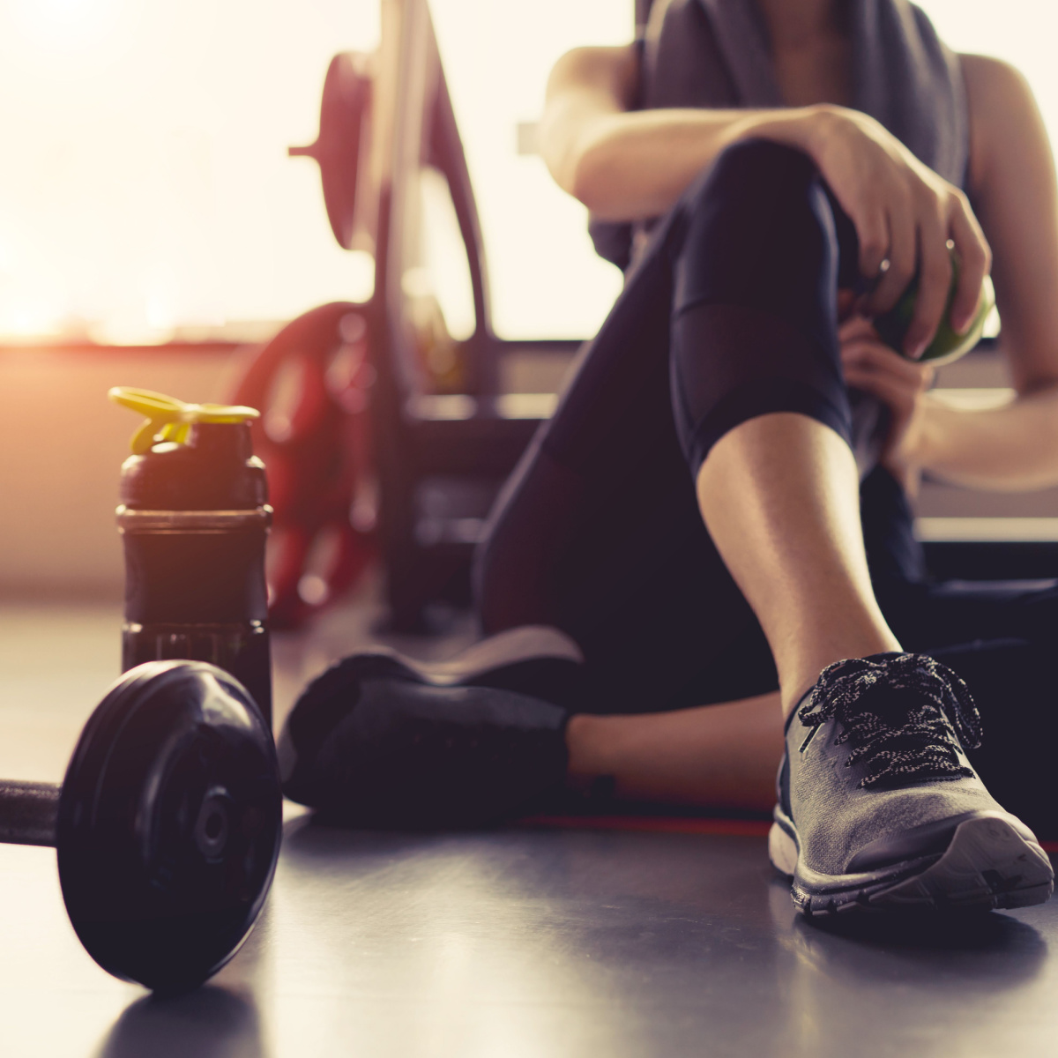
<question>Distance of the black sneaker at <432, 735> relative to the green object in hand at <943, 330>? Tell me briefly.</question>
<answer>It's about 42.9 cm.</answer>
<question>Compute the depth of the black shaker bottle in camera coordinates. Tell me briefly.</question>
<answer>108.6 cm.</answer>
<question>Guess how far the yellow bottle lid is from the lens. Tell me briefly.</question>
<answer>The depth is 108.0 cm.</answer>
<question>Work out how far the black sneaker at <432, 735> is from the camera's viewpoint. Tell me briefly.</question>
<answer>Maybe 112.6 cm.</answer>
